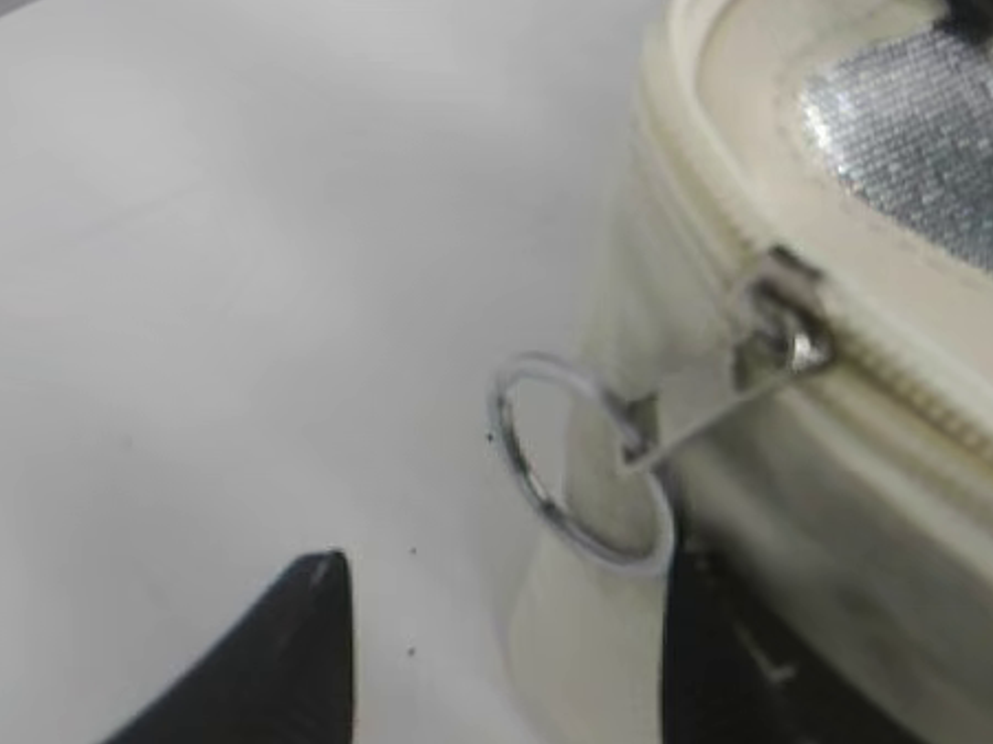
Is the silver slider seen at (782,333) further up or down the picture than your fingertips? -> up
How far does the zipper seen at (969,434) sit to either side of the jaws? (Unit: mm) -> 37 mm right
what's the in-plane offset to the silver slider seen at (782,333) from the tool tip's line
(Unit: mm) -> 24 mm right and 41 mm up
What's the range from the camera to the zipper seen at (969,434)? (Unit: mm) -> 89 mm
